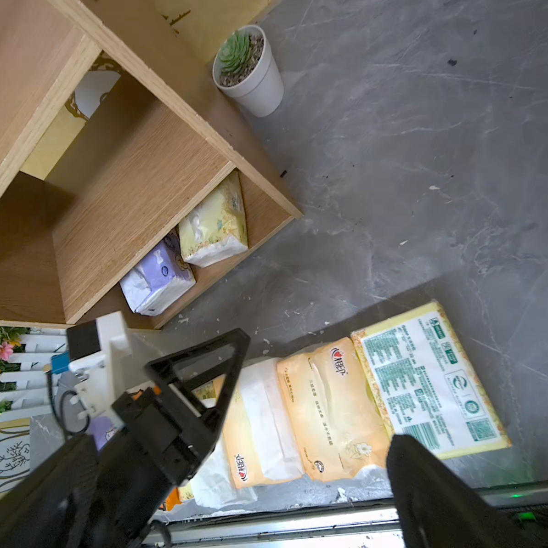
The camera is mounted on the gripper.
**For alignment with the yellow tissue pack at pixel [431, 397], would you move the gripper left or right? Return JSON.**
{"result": "right"}

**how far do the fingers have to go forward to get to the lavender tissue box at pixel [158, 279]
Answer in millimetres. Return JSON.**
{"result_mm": 350}

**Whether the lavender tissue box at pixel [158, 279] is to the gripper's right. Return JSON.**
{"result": false}

